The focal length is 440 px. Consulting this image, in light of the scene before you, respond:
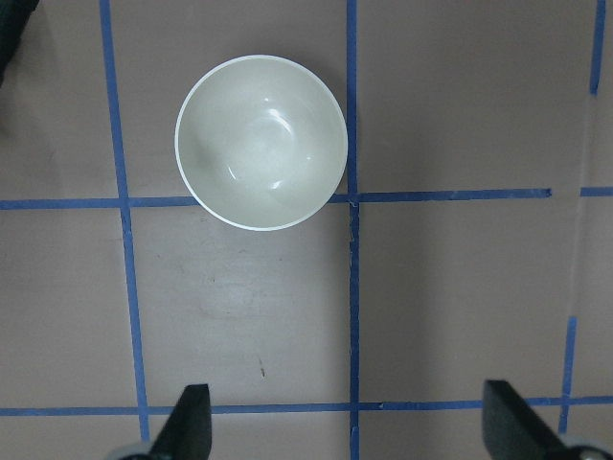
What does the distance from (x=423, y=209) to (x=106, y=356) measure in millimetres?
382

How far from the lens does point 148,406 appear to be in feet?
1.658

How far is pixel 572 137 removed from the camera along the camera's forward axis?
0.452 metres

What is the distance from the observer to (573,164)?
457mm

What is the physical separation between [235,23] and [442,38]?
0.204m

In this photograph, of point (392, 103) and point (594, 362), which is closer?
point (392, 103)

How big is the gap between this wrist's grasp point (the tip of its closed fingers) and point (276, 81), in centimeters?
31.5

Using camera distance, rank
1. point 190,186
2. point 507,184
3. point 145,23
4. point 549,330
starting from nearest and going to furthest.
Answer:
1. point 190,186
2. point 145,23
3. point 507,184
4. point 549,330

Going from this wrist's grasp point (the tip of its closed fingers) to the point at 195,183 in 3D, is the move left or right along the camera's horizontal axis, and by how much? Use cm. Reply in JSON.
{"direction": "left", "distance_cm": 11.5}

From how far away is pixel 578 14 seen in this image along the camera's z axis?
431 millimetres

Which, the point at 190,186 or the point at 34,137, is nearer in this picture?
the point at 190,186

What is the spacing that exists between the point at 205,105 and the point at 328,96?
0.363 ft

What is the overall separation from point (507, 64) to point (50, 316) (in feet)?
1.793

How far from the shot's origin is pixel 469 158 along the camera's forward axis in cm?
45.6

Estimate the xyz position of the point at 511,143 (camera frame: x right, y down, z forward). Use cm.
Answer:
(20.7, -9.0, 45.3)

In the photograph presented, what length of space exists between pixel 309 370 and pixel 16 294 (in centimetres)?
33.0

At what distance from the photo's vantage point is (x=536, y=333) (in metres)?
0.491

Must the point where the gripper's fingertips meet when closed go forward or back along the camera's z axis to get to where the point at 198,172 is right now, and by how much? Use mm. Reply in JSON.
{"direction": "forward", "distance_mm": 255}

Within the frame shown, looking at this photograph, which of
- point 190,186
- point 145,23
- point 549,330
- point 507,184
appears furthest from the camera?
point 549,330

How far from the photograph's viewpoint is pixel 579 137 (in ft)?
1.483

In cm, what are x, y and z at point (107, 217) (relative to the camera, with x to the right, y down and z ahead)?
(-21.1, -1.6, 46.6)

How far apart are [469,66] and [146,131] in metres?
0.330

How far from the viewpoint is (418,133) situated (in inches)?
17.78

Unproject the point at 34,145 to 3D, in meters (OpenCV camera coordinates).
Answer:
(-0.279, -0.088, 0.452)

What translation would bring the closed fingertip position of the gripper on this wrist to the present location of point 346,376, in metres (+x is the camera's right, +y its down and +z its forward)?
(0.029, 0.105, 0.339)

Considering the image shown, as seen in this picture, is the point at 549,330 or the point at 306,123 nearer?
the point at 306,123

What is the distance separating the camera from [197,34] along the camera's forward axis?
43.4 centimetres
